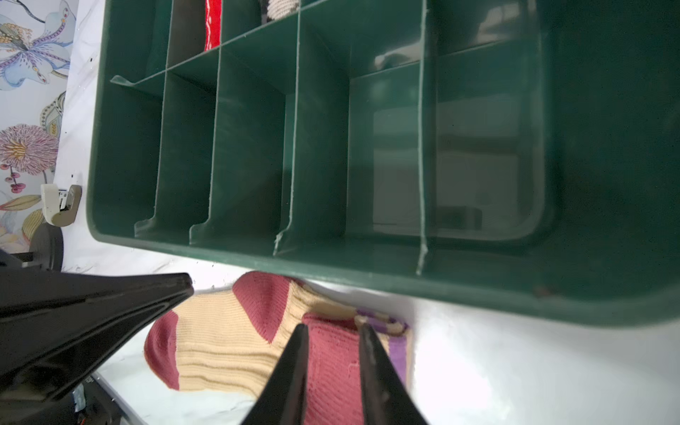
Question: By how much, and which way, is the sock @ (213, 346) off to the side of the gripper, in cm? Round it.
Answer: left by 11

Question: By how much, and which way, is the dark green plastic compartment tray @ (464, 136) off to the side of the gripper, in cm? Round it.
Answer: right by 8

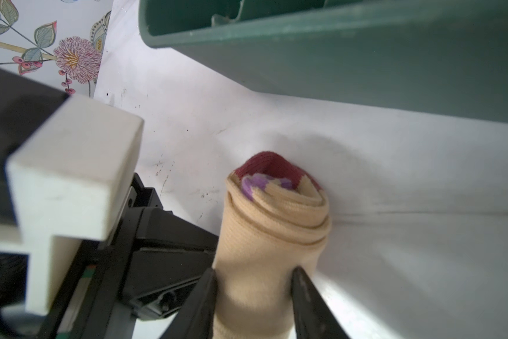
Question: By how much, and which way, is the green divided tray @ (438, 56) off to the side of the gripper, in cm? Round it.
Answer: right by 4

